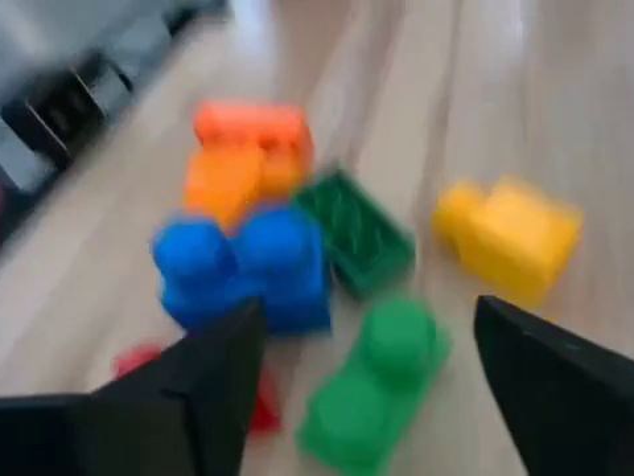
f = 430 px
1. Would you say the green brick located at (363, 405) is less than 2 cm from the gripper's fingertips? (yes/no)
No
2. From the fingertips, how far forward (along the gripper axis) is the blue brick located at (219, 270) in centimetres? Reply in plain English.
The blue brick located at (219, 270) lies ahead of the gripper tips, along the gripper axis, by 4 cm.
3. Please say whether the blue brick located at (219, 270) lies to the right of the robot's hand. (yes/no)
No
